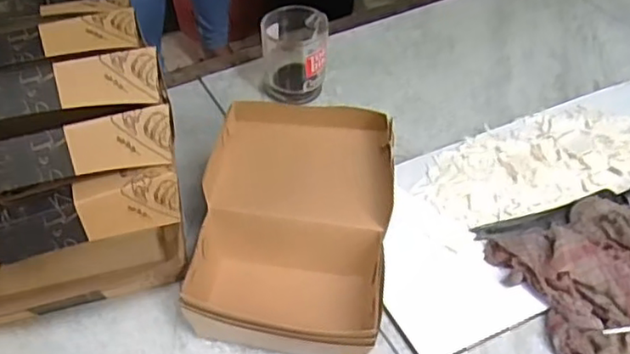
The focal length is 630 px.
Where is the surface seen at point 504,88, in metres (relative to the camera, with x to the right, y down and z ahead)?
(0.203, -0.095, 0.704)

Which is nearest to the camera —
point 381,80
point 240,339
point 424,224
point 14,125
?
point 14,125

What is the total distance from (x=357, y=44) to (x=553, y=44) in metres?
0.229

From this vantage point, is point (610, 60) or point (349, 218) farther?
point (610, 60)

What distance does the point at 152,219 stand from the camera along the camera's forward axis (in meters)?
0.384

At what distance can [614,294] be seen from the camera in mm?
488

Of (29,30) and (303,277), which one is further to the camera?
(303,277)

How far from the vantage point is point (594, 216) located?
1.759 ft

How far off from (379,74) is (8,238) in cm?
45.9

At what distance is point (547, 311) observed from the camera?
49.8 cm

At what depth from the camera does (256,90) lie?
69.0 cm

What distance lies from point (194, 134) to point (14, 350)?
0.261 meters

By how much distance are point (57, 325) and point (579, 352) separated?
0.394m

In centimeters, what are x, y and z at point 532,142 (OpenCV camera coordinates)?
(20.4, -3.3, 61.9)

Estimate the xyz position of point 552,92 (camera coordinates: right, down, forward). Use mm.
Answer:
(252, -91, 703)

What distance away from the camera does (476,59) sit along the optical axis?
74.2 cm

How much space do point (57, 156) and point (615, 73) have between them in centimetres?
61.6

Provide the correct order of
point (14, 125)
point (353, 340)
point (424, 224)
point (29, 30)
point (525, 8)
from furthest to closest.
point (525, 8) → point (424, 224) → point (353, 340) → point (29, 30) → point (14, 125)

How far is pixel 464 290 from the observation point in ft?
1.692

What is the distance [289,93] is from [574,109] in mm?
287

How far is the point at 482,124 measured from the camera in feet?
2.130

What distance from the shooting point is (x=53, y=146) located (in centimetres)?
36.0

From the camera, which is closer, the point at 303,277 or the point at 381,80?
the point at 303,277
